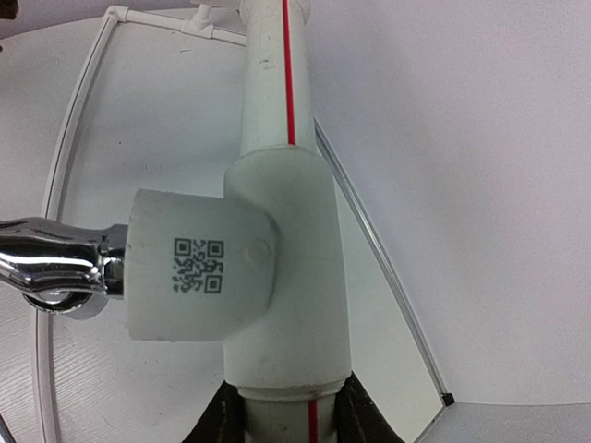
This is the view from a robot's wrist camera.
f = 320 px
> Depth of the spot at column 382, row 274 from the viewer in millimeters? Just the number.
630
> Depth of the spot at column 320, row 401 from the viewer in millimeters? Just the number.
71
> Depth of the spot at column 417, row 188 from the viewer in millimeters? Just the number.
559
